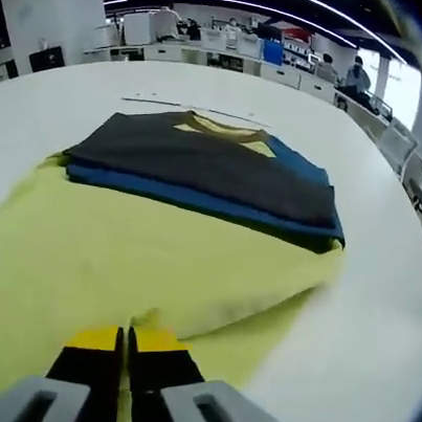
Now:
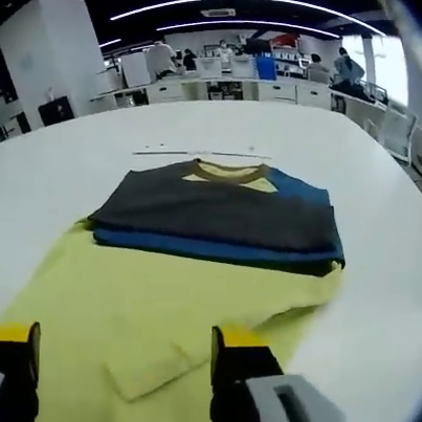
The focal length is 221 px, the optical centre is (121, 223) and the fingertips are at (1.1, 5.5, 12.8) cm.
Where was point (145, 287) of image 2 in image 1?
[118, 232]
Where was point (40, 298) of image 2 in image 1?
[2, 233]
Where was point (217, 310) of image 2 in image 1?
[200, 269]
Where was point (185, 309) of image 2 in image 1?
[163, 263]
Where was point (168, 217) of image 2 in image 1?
[151, 161]
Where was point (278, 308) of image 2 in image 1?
[271, 279]
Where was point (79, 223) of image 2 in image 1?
[51, 158]
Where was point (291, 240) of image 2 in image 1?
[287, 207]
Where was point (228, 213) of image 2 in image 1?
[221, 167]
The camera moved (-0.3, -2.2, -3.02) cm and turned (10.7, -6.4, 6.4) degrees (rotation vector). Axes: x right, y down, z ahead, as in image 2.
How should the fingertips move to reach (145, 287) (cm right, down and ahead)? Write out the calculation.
Same point in image 1: (118, 232)
Lens distortion: too large to triangulate
Depth ≈ 20.4 cm
Right of the camera ≈ 2.3 cm
Down from the camera ≈ 6.1 cm
From the fingertips = (right, down, depth) - fingertips = (2.3, 6.1, 20.4) - (1.1, 5.5, 12.8) = (1.2, 0.6, 7.6) cm
Between the fingers? no
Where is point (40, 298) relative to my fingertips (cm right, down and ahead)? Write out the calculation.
Same point in image 1: (2, 233)
Lens distortion: too large to triangulate
Depth ≈ 22.4 cm
Right of the camera ≈ -9.0 cm
Down from the camera ≈ 8.4 cm
From the fingertips = (right, down, depth) - fingertips = (-9.0, 8.4, 22.4) - (1.1, 5.5, 12.8) = (-10.1, 2.9, 9.6) cm
Between the fingers? no
